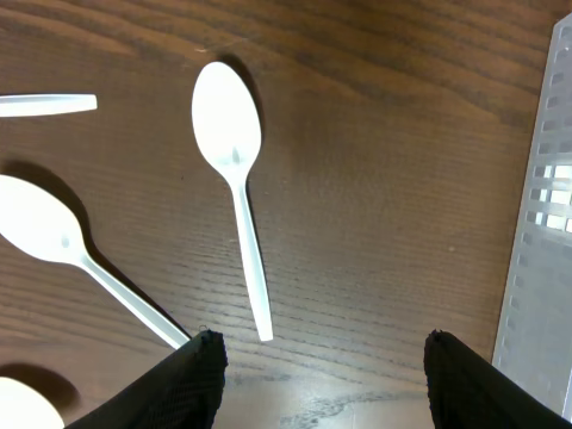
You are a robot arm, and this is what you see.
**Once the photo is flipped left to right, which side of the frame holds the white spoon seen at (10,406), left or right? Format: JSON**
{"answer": "right"}

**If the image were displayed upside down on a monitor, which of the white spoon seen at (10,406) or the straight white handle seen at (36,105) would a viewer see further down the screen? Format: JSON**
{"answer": "the straight white handle"}

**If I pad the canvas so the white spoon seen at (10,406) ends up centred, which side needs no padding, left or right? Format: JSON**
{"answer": "right"}

